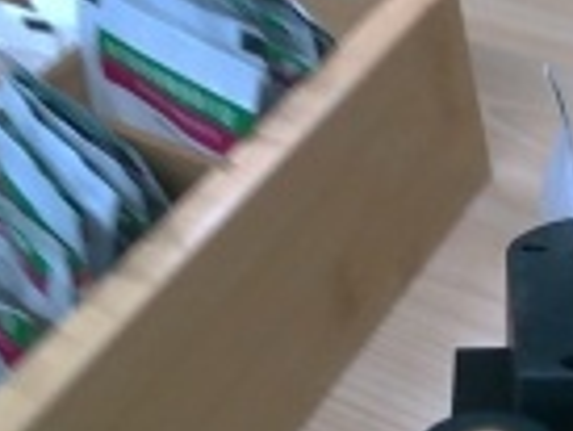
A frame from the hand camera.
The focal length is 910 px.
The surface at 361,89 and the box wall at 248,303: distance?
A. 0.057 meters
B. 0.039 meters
A
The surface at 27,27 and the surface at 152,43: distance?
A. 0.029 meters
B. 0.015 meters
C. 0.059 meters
C
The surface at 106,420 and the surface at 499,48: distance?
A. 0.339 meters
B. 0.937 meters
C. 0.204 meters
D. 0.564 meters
C
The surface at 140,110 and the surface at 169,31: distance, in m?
0.026 meters.
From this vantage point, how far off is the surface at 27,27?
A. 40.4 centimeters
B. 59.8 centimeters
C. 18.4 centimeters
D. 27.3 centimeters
D
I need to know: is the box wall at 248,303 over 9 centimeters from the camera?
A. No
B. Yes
B
